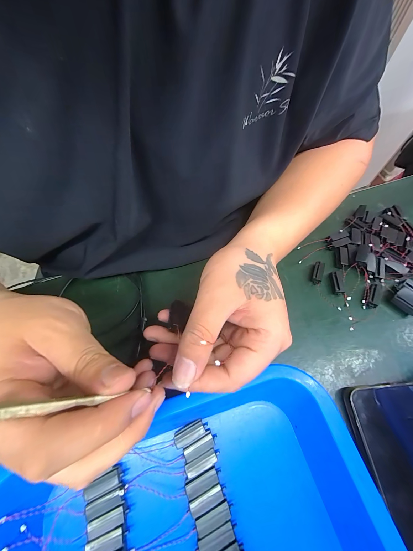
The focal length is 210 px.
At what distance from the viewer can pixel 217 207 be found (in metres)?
0.241

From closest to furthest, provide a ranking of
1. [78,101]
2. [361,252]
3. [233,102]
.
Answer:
[78,101]
[233,102]
[361,252]

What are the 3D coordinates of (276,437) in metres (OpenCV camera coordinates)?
(0.064, 0.147, 0.191)

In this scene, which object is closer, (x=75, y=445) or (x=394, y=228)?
(x=75, y=445)

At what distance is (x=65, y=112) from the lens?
14.4 centimetres

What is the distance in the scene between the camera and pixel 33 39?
4.67 inches

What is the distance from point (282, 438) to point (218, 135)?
0.882 ft

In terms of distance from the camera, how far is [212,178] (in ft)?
0.665

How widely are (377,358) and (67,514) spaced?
310 mm

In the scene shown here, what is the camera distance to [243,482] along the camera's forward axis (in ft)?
0.588

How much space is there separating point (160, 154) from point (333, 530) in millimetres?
328

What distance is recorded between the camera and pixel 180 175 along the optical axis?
19.4 cm

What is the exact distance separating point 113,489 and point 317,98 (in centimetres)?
36.4

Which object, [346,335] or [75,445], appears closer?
[75,445]

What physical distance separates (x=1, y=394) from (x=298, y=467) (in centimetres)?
22.3

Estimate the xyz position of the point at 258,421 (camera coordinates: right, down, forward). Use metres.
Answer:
(0.048, 0.135, 0.196)

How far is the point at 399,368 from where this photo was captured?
221 millimetres

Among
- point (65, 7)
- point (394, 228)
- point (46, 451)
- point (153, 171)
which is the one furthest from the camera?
point (394, 228)

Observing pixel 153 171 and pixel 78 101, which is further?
pixel 153 171

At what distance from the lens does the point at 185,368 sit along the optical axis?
13.9cm

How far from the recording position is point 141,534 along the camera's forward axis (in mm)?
163

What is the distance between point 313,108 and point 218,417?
295 millimetres

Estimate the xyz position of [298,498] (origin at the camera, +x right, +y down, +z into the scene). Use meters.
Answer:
(0.076, 0.183, 0.174)
